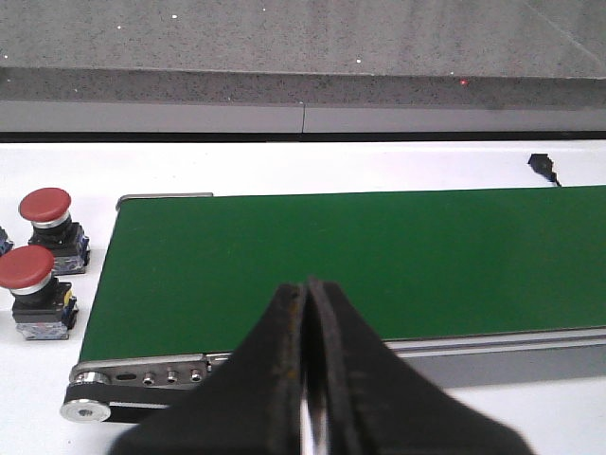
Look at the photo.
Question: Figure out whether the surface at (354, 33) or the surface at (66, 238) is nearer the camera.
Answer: The surface at (66, 238)

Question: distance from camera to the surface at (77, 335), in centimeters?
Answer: Approx. 37.1 cm

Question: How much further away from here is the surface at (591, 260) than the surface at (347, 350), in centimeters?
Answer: Approx. 29.3 cm

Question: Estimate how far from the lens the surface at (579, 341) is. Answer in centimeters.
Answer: Approx. 32.8 cm

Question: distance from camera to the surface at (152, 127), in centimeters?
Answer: Approx. 56.6 cm

